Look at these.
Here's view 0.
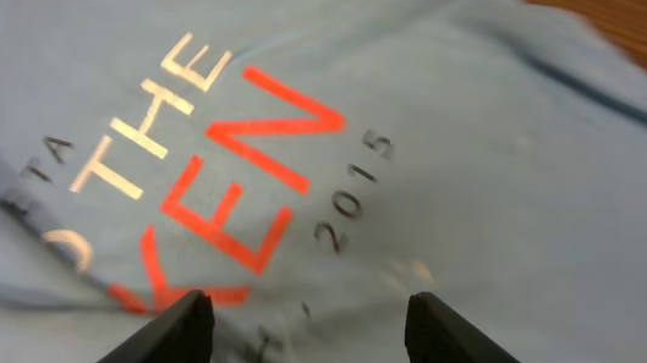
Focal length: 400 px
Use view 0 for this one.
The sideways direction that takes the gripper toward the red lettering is left.
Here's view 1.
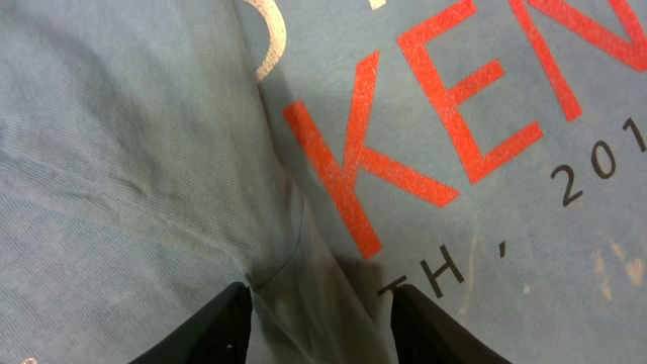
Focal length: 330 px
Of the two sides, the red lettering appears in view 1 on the right.
